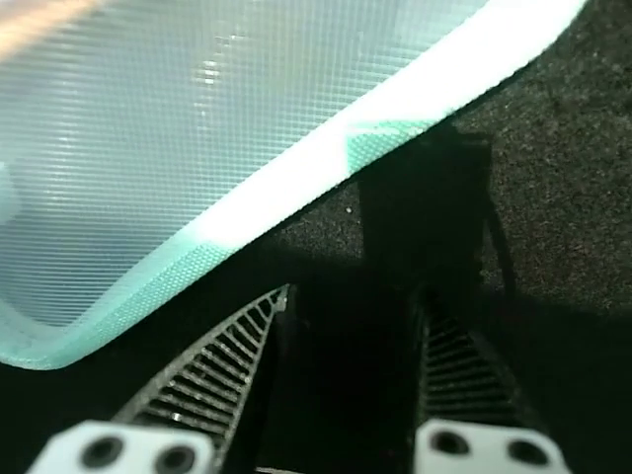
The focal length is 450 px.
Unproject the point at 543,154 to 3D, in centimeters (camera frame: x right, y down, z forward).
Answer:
(6.7, -2.2, 13.1)

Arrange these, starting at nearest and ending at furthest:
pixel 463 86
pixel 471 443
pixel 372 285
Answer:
pixel 471 443 → pixel 463 86 → pixel 372 285

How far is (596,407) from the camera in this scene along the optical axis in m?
0.181

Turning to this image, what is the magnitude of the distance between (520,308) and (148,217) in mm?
132

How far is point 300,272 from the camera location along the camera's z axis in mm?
158

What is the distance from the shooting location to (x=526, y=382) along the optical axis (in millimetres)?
176

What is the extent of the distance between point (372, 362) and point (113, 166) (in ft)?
0.386

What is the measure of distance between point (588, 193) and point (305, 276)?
93mm

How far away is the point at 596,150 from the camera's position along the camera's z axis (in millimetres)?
129

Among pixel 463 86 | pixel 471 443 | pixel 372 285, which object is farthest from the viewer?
pixel 372 285

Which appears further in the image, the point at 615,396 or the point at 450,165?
the point at 615,396

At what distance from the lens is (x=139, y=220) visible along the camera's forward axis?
5.85 inches

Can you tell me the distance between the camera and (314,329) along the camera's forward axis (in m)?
0.170

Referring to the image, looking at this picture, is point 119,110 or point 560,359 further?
point 560,359

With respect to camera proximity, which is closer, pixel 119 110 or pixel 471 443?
pixel 471 443

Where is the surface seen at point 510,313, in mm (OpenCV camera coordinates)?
(70, 29, 160)

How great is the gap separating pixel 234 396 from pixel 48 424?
6.71 inches

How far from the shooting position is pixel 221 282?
163mm

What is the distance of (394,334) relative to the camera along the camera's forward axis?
168mm

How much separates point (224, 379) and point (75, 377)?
13.3 centimetres

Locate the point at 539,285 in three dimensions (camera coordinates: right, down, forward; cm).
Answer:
(7.8, 1.9, 15.3)

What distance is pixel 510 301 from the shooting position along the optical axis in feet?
0.517
